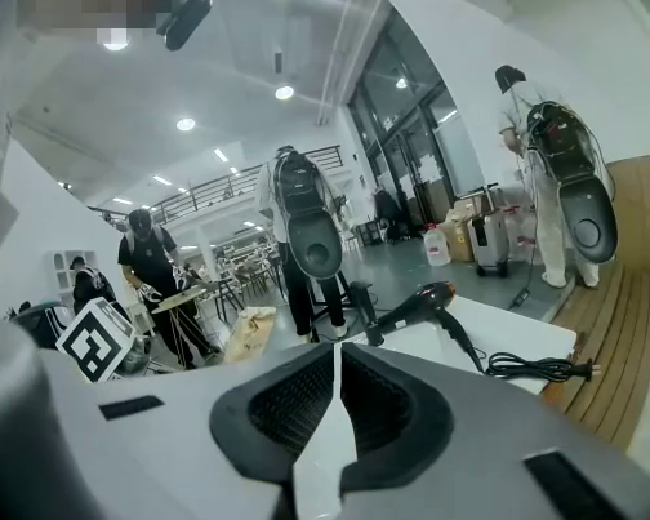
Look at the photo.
Say how far the point at (397, 212) is from the point at (348, 220).
[1] 20 feet [2] 38 feet [3] 5 feet [4] 10 feet
[3]

Under 4 feet from the camera, the point at (495, 159)?
[1] Yes [2] No
[2]

Depth of the point at (183, 183) from the viewer?
[1] 4 feet [2] 7 feet [3] 10 feet [4] 15 feet
[4]

For this photo, is the point at (397, 212) or the point at (348, 220) closer to the camera?
[1] the point at (397, 212) [2] the point at (348, 220)
[1]

From where this photo was taken, how far away is the point at (200, 96)?
[1] 10 feet [2] 5 feet
[1]

What depth would a depth sensor at the camera report for the point at (400, 214)?
[1] 8 feet [2] 15 feet
[2]

Find the distance between the point at (252, 87) and the camera.
[1] 7 feet [2] 12 feet
[2]

